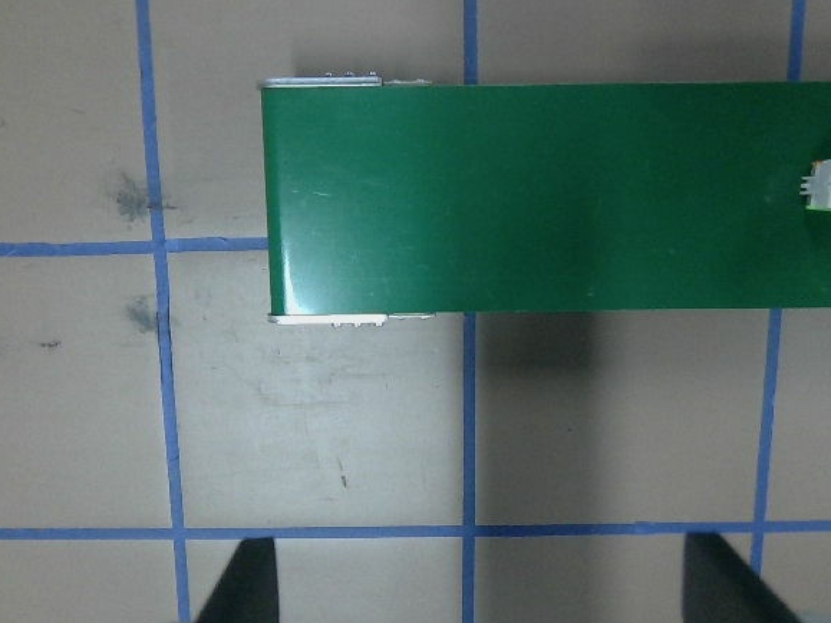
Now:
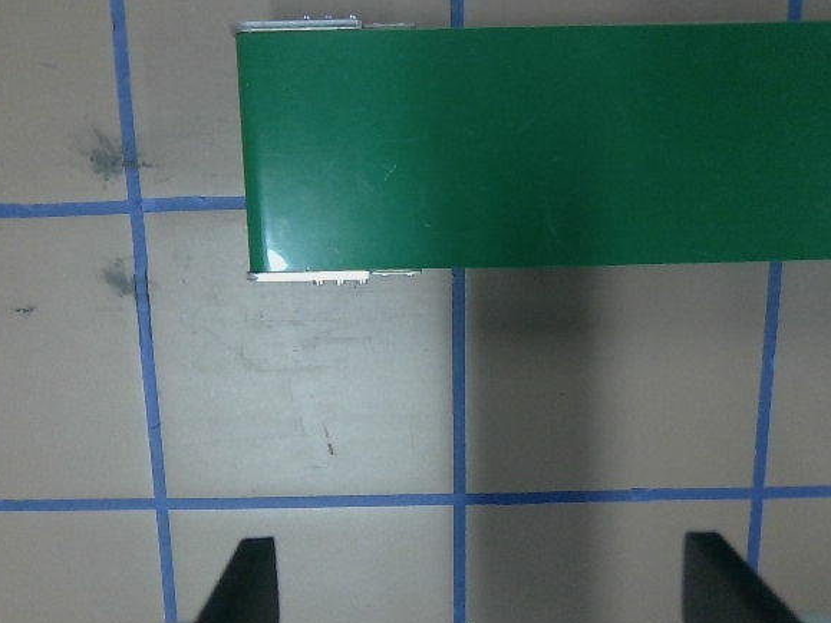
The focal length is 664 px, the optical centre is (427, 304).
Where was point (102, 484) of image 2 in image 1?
[121, 514]
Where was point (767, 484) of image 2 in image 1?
[767, 518]
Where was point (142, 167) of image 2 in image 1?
[166, 209]
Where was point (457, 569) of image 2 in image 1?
[465, 599]
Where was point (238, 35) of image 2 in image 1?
[264, 90]
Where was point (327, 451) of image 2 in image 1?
[341, 483]
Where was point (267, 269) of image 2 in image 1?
[288, 311]
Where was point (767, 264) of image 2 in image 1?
[766, 310]
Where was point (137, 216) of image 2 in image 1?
[160, 255]
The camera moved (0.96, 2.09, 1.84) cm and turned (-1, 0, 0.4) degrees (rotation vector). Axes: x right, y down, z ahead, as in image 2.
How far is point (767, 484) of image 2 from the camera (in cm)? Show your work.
Same point in image 1: (767, 518)
Lens distortion: small
With the camera's turn undone = (767, 518) rotated by (1, 0, -0.4) degrees = (767, 503)
Disparity in y = 503 - 484 = 19 px
Pixels from centre = 503 - 304 = 199 px
Depth = (focal length · move down - pixels from centre · move ahead) / disparity = (664 · 2.09 - 199 · 1.84) / 19 = (1387.76 - 366.16) / 19 = 1021.6 / 19 = 53.8 cm
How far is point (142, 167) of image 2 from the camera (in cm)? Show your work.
Same point in image 1: (166, 209)
Lens distortion: small
With the camera's turn undone = (166, 209) rotated by (1, 0, -0.4) degrees = (165, 199)
Disparity in y = 199 - 167 = 32 px
Pixels from centre = 199 - 304 = -105 px
Depth = (focal length · move down - pixels from centre · move ahead) / disparity = (664 · 2.09 - (-105) · 1.84) / 32 = (1387.76 - (-193.2)) / 32 = 1580.96 / 32 = 49.4 cm
